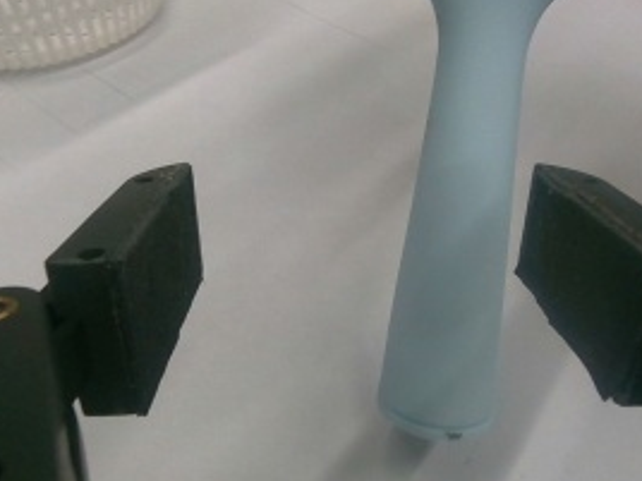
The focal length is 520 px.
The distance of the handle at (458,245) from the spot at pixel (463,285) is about 1.0 centimeters.
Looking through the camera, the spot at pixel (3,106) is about 23.9 centimeters away.
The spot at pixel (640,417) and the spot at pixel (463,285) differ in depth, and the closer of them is the spot at pixel (463,285).
